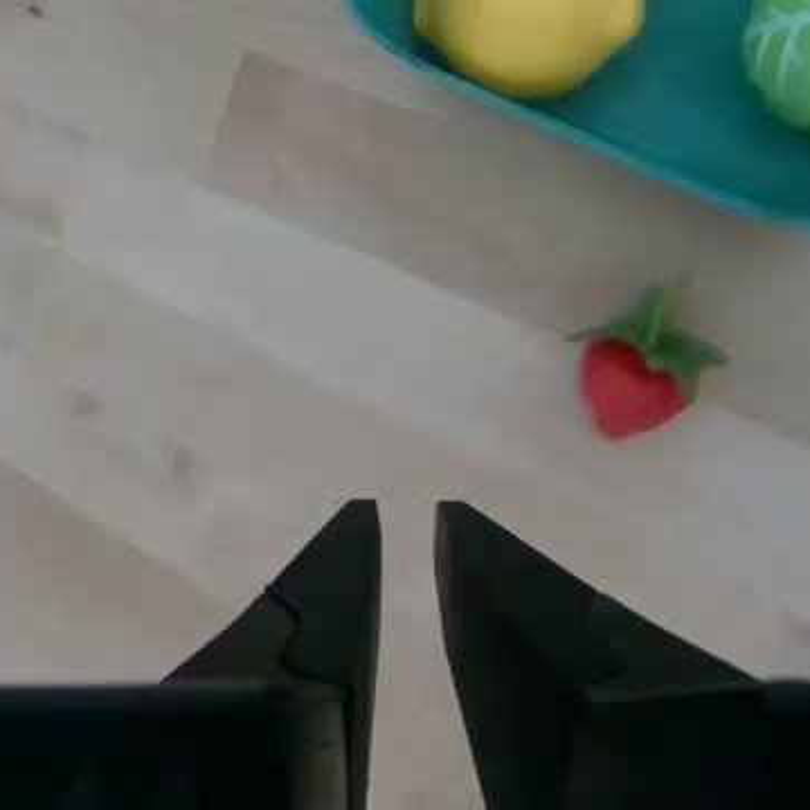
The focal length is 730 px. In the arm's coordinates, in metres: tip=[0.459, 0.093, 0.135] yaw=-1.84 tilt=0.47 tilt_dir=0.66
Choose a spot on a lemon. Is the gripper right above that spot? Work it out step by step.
Lemon: at (532, 37)
Spot straight below the gripper: (535, 444)
Offset right in the image: about 0.004 m
Offset up in the image: about 0.106 m
Image right, in the arm's axes = (cos(yaw), sin(yaw)) = (cos(-1.84), sin(-1.84)) = (-0.266, -0.964)
Image up, in the arm's axes = (-sin(yaw), cos(yaw)) = (0.964, -0.266)
Move = offset right * image right + offset up * image up = 0.004 * (-0.266, -0.964) + 0.106 * (0.964, -0.266) = (0.101, -0.032) m
New position = tip + move = (0.459, 0.093) + (0.101, -0.032) = (0.560, 0.061) m
Length of the move = sqrt(0.101^2 + (-0.032)^2) = 0.106 m
Lined up (within 0.02 m)? 0.106 >= 0.02, so no
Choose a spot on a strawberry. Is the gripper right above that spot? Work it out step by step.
Strawberry: at (635, 374)
Spot straight below the gripper: (535, 444)
Offset right in the image: about 0.029 m
Offset up in the image: about 0.023 m
Image right, in the arm's axes = (cos(yaw), sin(yaw)) = (cos(-1.84), sin(-1.84)) = (-0.266, -0.964)
Image up, in the arm's axes = (-sin(yaw), cos(yaw)) = (0.964, -0.266)
Move = offset right * image right + offset up * image up = 0.029 * (-0.266, -0.964) + 0.023 * (0.964, -0.266) = (0.014, -0.034) m
New position = tip + move = (0.459, 0.093) + (0.014, -0.034) = (0.473, 0.059) m
Length of the move = sqrt(0.014^2 + (-0.034)^2) = 0.037 m
Lined up (within 0.02 m)? 0.037 >= 0.02, so no
